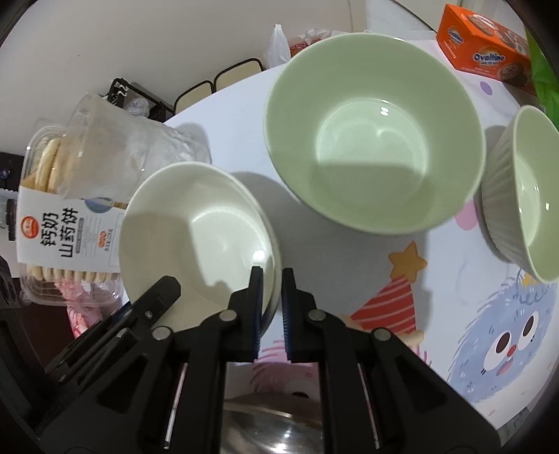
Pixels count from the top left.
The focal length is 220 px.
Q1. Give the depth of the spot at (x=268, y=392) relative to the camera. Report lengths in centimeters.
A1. ~15.3 cm.

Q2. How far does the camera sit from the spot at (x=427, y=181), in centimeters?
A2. ~11.6 cm.

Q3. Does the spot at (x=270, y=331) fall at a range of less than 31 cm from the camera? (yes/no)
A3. Yes.

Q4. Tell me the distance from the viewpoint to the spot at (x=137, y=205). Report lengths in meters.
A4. ~0.125 m.

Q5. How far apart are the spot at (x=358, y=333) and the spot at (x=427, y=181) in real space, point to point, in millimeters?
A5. ~110 mm.

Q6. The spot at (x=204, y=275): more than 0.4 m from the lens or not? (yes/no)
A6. No.

